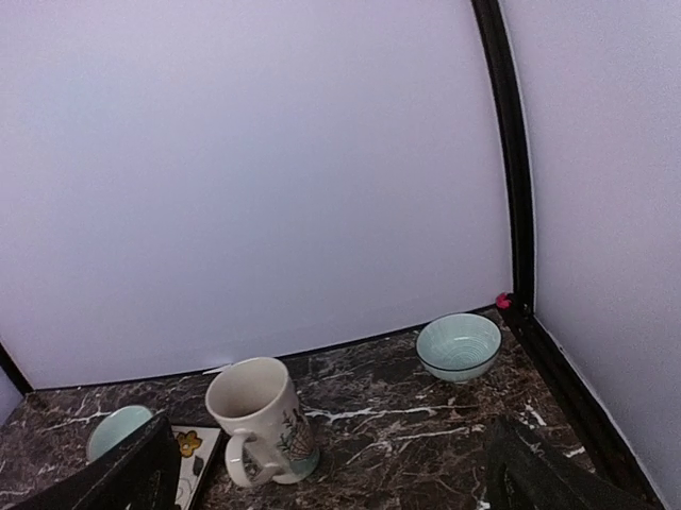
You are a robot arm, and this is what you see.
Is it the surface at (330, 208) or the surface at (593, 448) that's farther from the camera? That would be the surface at (330, 208).
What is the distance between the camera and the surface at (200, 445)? Its depth is about 440 mm.
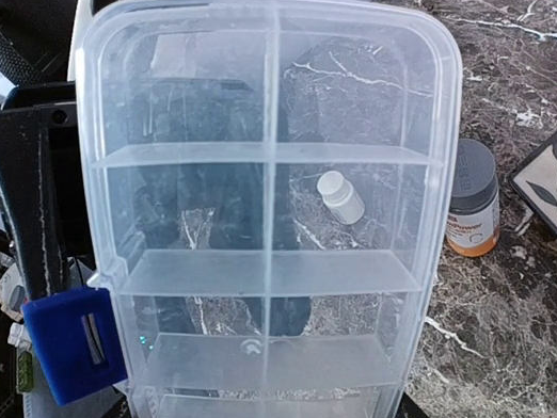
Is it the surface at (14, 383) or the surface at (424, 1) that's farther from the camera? That would be the surface at (14, 383).
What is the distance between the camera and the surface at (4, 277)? Its depth is about 718 mm.
